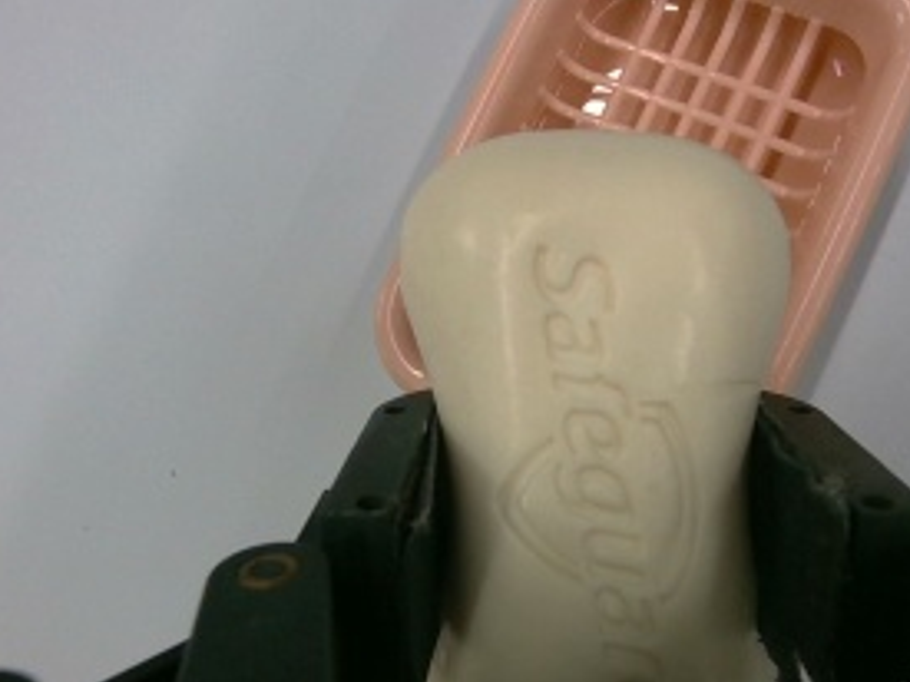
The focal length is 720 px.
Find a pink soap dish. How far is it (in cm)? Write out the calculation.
Position in the image: (779, 77)
Edges: (505, 37), (873, 204)
Span in pixels = sqrt((873 - 505)**2 + (204 - 37)**2) = 404 px
Real span ~ 9.0 cm
Depth = focal length * real span / span in pixels = 720 * 9.0 / 404 = 16.0 cm
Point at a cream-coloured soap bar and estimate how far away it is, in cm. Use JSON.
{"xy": [593, 240], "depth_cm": 8.1}
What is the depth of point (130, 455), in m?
0.20
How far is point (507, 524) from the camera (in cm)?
8.3
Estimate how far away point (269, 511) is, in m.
0.19
